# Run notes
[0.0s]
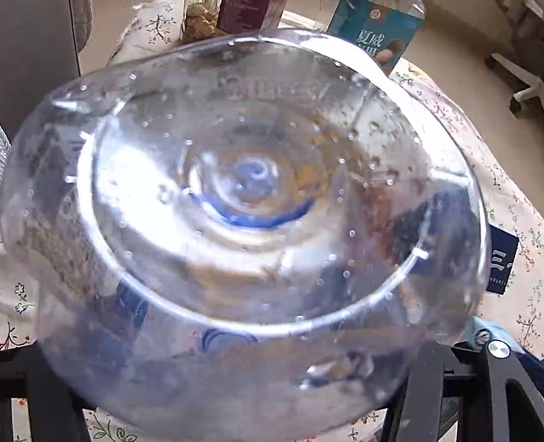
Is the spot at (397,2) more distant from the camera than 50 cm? no
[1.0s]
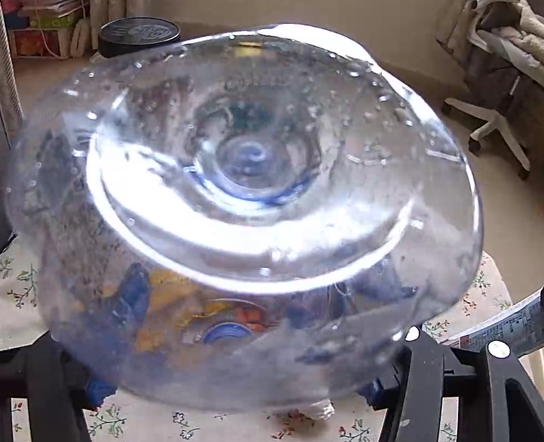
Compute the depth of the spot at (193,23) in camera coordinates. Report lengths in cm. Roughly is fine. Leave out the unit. 135
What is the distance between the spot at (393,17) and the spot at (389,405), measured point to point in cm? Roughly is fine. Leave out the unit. 171
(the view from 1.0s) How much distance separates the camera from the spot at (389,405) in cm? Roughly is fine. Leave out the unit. 7
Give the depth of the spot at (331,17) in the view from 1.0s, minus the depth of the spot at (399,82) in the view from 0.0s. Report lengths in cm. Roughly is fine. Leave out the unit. 93
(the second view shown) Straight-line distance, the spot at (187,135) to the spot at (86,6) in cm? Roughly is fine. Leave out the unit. 147
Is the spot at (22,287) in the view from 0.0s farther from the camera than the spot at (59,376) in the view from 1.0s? yes
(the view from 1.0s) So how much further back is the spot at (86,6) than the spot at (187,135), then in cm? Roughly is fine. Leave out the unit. 94
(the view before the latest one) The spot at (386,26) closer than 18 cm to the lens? no
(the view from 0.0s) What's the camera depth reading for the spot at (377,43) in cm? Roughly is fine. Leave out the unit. 33
